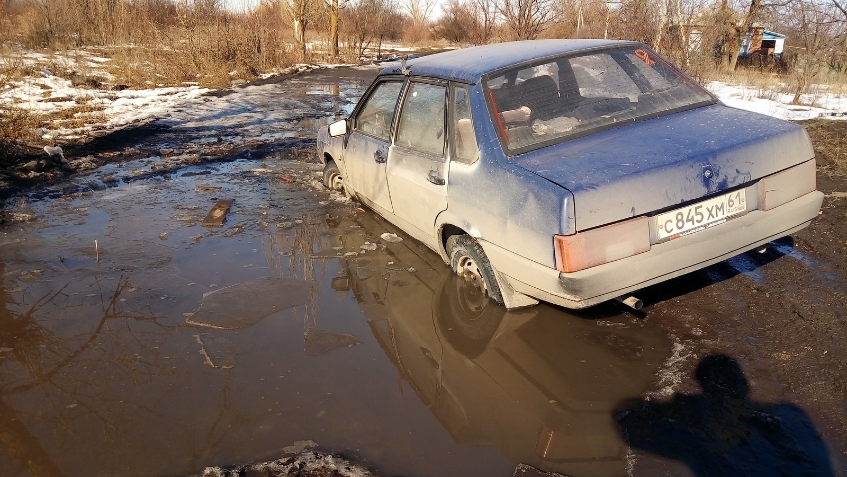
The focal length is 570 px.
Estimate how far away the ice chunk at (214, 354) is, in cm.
348.4
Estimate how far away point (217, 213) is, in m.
5.87
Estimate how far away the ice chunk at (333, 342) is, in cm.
359.6
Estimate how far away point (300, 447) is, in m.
2.65
